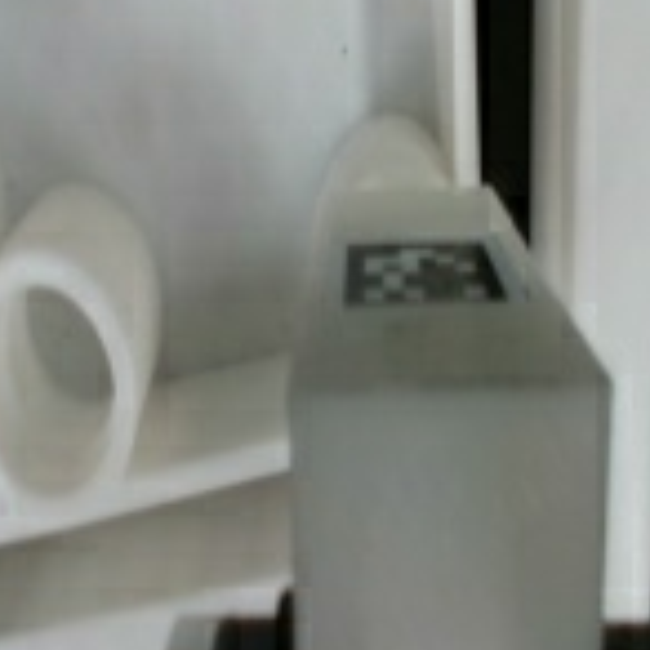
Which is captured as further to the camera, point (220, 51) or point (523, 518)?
point (220, 51)

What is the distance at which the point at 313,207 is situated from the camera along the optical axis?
0.529 ft

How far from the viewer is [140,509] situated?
162mm

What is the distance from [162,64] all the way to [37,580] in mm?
68

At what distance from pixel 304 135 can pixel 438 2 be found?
0.111 ft

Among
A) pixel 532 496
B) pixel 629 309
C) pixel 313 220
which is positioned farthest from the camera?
pixel 313 220

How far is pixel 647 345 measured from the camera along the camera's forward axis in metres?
0.14

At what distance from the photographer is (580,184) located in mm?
133

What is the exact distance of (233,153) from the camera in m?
0.16

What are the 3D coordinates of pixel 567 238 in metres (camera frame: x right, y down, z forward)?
(0.048, -0.010, 0.135)

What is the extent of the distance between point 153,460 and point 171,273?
25 mm

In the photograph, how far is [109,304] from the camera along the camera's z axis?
14.3cm

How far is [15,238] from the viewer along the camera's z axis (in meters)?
0.15

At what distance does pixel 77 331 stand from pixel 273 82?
51 millimetres

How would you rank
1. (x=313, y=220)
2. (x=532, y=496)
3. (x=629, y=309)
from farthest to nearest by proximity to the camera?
1. (x=313, y=220)
2. (x=629, y=309)
3. (x=532, y=496)

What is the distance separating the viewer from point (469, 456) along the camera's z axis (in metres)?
0.07

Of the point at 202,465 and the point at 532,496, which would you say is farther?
the point at 202,465

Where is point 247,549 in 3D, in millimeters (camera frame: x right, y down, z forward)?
(-17, 27, 155)

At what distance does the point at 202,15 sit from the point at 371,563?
102 millimetres

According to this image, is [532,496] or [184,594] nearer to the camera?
[532,496]

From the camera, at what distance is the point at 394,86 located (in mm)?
155

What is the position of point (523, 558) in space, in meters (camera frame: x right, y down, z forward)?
(0.019, 0.013, 0.067)
